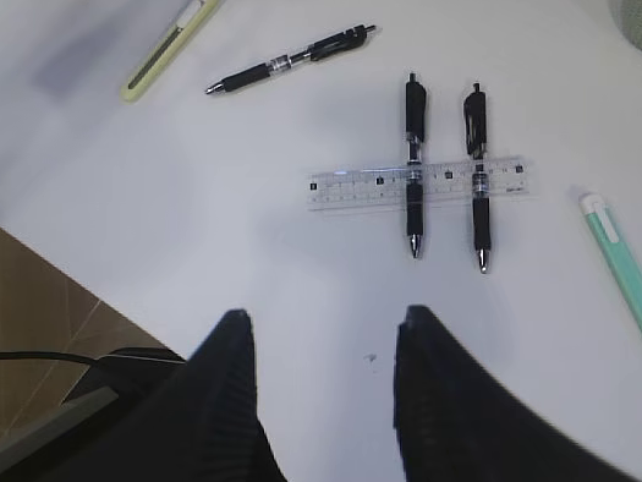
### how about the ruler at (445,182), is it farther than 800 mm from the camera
No.

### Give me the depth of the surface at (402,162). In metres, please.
0.456 m.

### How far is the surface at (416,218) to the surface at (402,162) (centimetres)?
5.0 cm.

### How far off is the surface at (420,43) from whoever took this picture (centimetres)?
47.9 cm.

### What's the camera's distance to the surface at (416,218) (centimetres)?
43.2 cm.

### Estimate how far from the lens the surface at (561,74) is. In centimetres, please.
45.8 cm.

